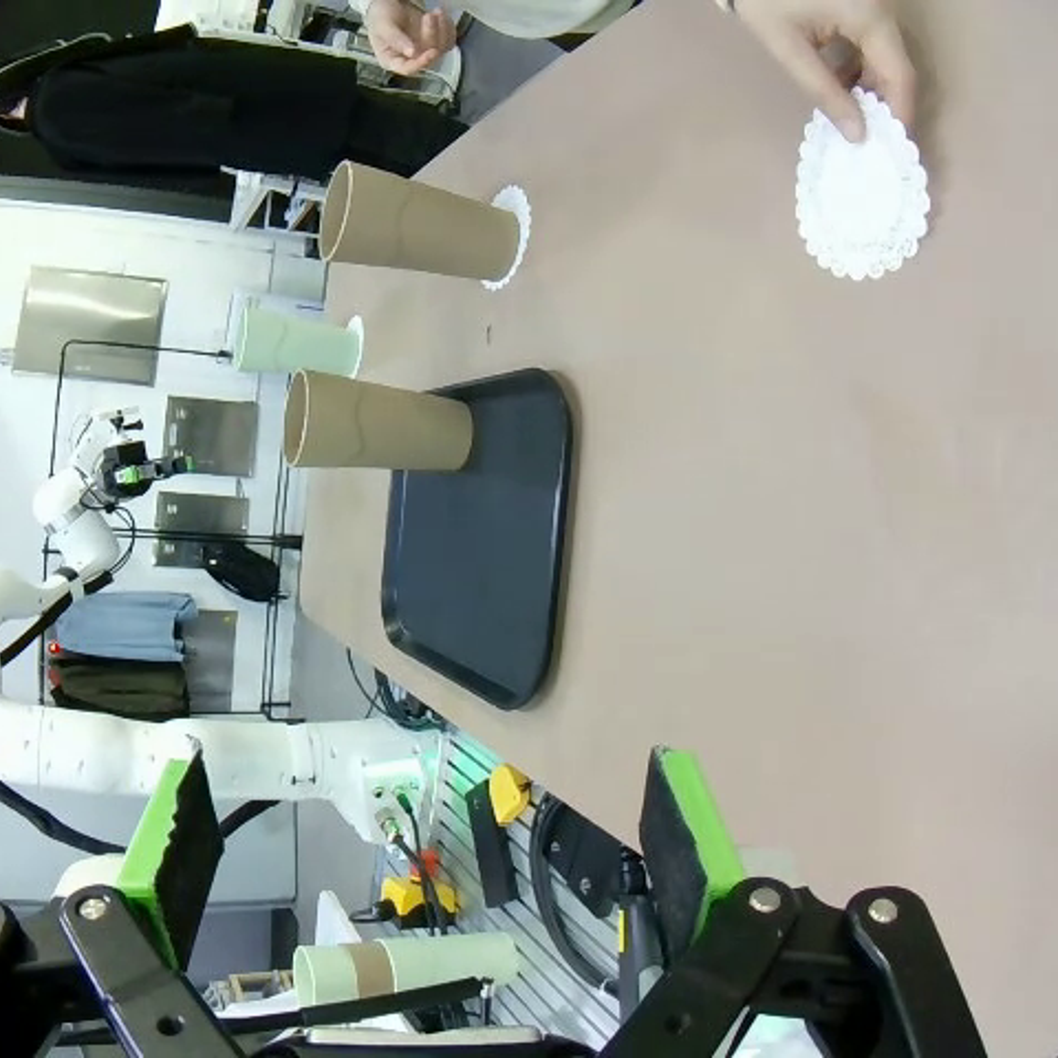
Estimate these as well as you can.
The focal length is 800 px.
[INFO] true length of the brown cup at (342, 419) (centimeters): 16.7
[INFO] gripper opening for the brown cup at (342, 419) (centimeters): 6.8
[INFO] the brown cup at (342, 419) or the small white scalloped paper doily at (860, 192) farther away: brown cup
